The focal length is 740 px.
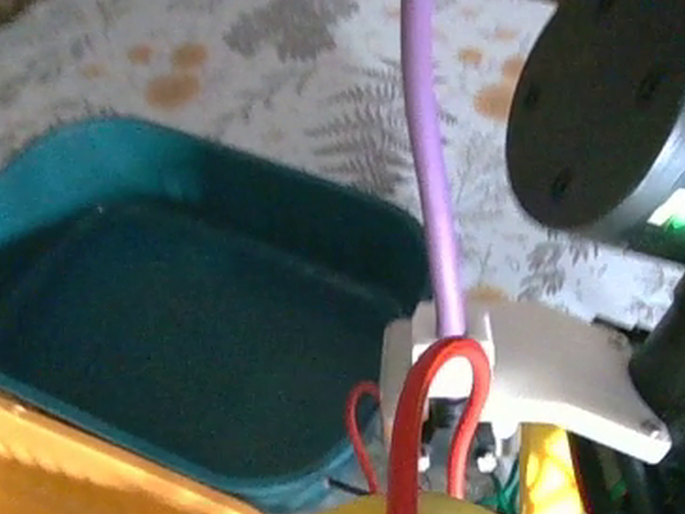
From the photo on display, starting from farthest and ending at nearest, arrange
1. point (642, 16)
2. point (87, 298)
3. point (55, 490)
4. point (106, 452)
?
point (87, 298) → point (55, 490) → point (106, 452) → point (642, 16)

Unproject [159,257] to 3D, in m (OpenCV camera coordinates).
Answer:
(-0.107, 0.000, 0.437)

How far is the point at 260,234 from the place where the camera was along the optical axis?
0.430m

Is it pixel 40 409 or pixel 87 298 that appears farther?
pixel 87 298

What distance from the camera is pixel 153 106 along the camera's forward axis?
530 millimetres

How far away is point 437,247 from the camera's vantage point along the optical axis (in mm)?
168

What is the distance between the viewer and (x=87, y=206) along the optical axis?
17.73 inches

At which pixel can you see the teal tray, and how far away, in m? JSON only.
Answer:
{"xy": [159, 322], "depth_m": 0.409}

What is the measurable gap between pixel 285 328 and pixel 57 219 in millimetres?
153

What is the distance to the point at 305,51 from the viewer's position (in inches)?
22.10

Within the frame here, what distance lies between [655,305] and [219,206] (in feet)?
0.835

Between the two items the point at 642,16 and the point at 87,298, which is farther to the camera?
the point at 87,298

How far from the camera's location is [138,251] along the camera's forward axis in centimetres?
44.1

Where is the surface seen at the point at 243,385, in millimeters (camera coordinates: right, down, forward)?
(-50, 66, 381)

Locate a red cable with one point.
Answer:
[405,481]

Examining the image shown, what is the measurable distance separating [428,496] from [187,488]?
0.215m

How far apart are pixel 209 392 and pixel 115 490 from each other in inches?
2.97

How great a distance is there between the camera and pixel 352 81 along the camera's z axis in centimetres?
53.6

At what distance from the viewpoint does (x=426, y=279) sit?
341 mm
